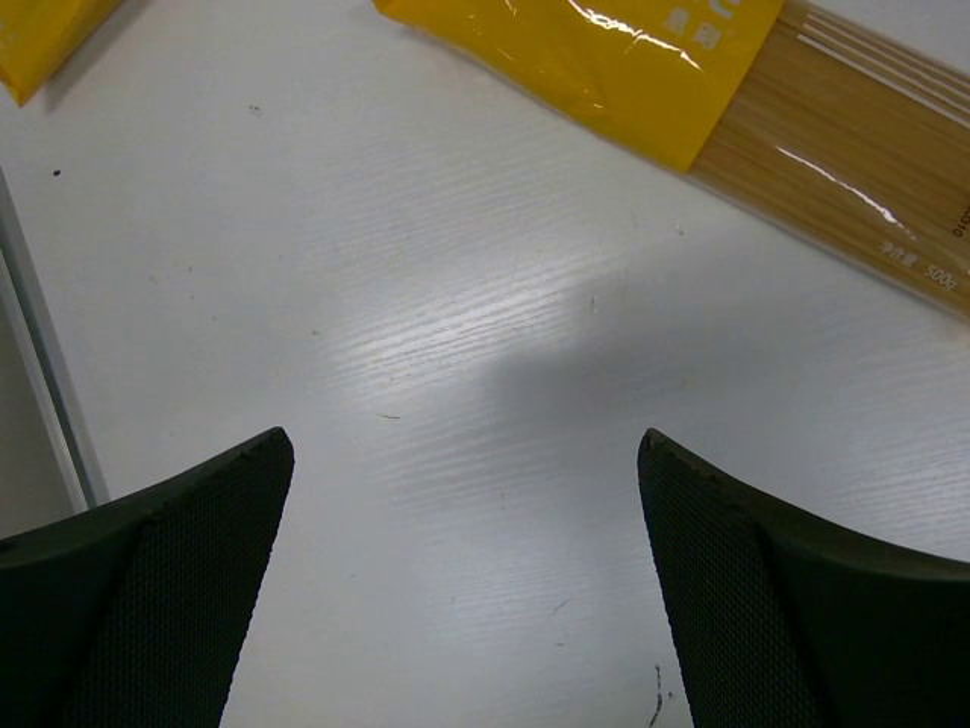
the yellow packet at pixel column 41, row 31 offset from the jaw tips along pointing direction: 229 mm
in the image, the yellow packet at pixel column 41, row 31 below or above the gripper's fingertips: above
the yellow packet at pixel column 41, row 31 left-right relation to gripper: left
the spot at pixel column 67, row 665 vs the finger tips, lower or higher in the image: lower
